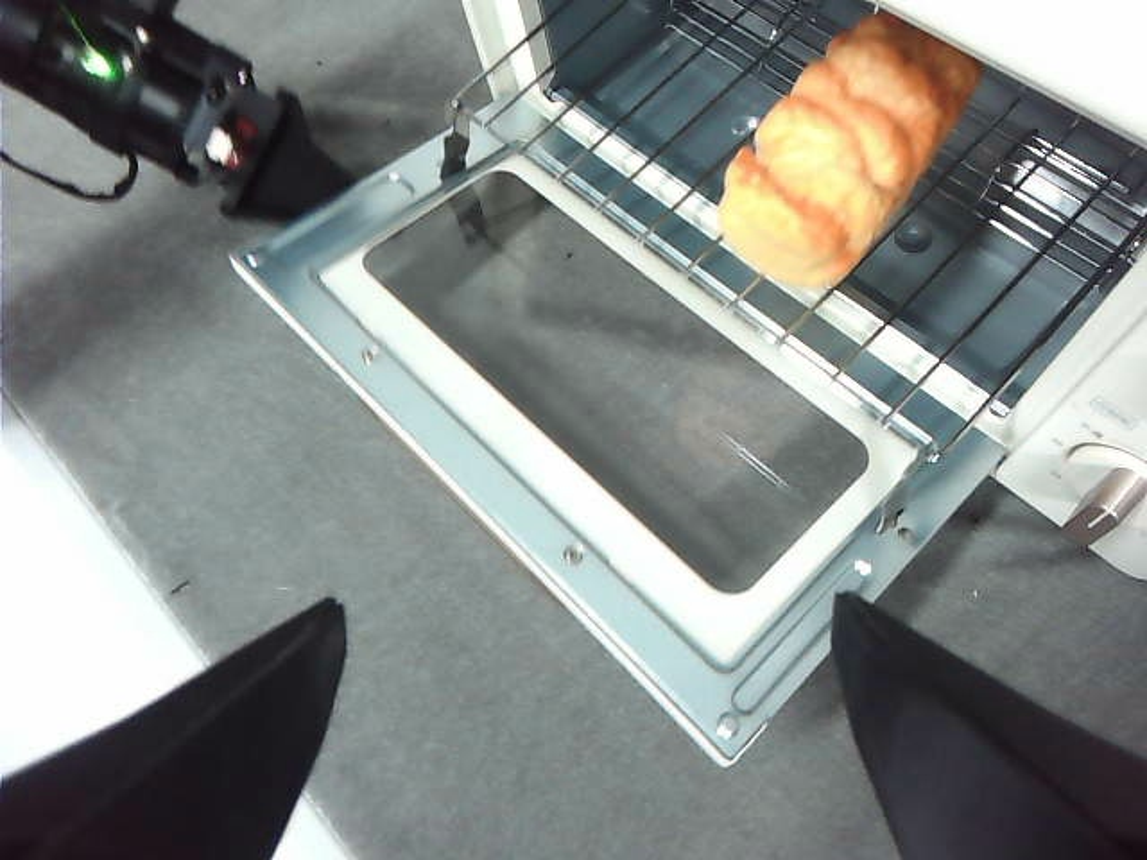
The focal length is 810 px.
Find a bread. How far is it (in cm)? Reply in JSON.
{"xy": [837, 153], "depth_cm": 27.2}
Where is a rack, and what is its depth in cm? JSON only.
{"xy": [1029, 201], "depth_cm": 36.7}
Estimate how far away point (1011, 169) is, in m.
0.368
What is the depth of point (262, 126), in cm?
37.8
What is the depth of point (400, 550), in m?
0.373
